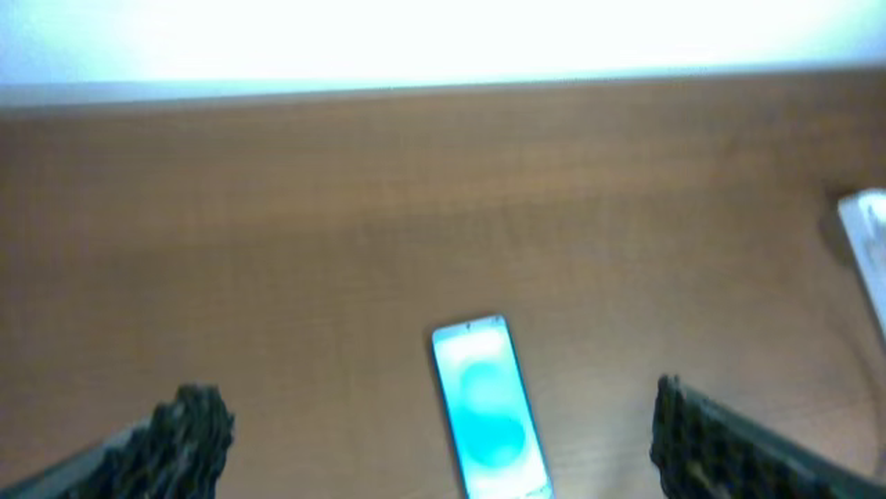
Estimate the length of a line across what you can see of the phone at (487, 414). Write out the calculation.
Real size ≈ 7.3 cm
Edges: (450, 424), (527, 404)
Size in the image = sqrt((527 - 450)^2 + (424 - 404)^2) = 80 px
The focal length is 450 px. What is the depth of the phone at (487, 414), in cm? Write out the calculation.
Depth = focal length * real size / size in the image = 450 * 7.3 / 80 = 41.1 cm
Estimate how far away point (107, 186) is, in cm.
40.2
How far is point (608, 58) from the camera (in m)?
0.518
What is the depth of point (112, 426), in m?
0.356
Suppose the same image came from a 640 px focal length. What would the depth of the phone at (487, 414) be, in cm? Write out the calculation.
Depth = focal length * real size / size in the image = 640 * 7.3 / 80 = 58.4 cm
